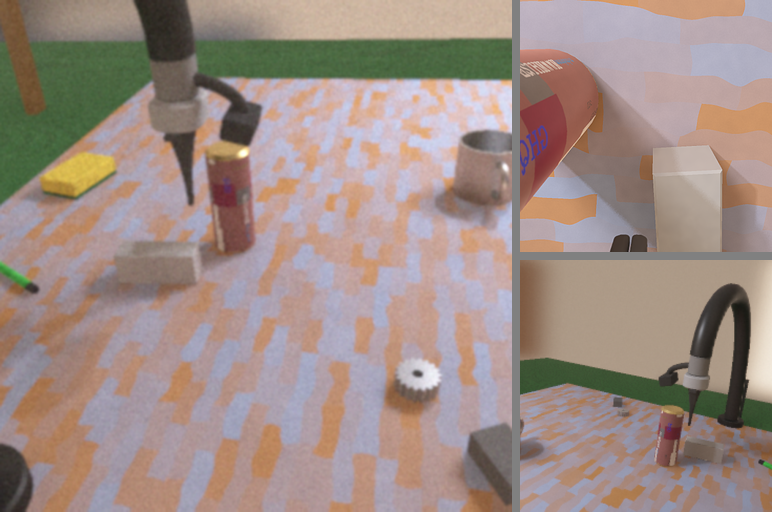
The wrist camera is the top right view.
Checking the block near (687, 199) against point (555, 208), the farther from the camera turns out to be point (555, 208).
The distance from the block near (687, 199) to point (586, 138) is 2.9 inches.
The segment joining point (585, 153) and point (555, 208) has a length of 1.7 inches.
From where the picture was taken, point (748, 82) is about 6.8 inches away.
